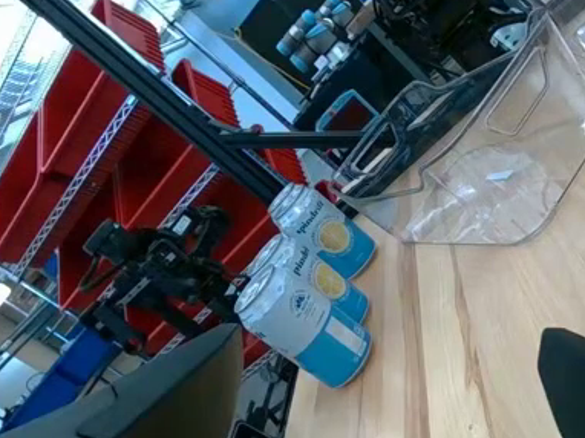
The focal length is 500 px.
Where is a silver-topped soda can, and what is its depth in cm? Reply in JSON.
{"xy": [291, 316], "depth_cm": 42.8}
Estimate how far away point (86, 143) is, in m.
1.733
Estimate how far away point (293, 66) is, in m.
3.422
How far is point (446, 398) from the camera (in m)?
0.341
